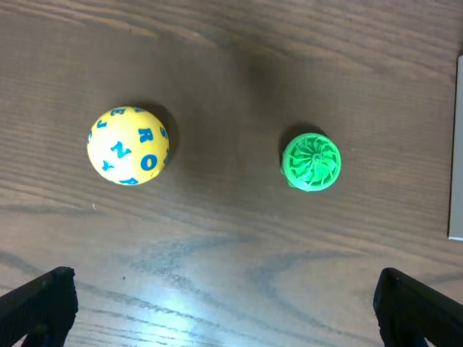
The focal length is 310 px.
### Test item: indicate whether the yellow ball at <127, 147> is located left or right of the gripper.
left

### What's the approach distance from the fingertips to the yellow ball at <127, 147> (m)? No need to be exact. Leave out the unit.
0.15

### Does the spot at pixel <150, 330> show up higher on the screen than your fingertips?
no

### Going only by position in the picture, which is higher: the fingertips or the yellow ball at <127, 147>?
the yellow ball at <127, 147>

